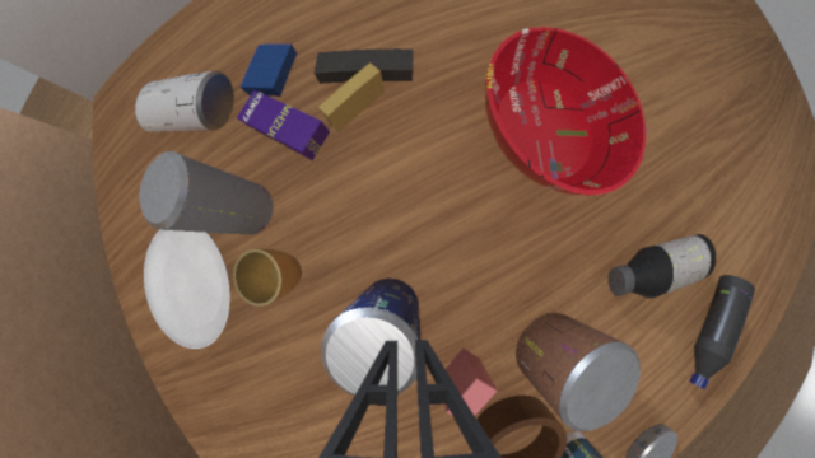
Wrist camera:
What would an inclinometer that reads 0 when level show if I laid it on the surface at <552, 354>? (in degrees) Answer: 90°
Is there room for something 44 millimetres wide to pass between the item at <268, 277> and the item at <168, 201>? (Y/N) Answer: N
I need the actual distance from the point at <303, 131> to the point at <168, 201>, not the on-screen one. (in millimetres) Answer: 139 millimetres
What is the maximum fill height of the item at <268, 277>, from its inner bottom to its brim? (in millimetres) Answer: 58 millimetres
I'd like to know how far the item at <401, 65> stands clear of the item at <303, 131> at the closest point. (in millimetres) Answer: 43 millimetres
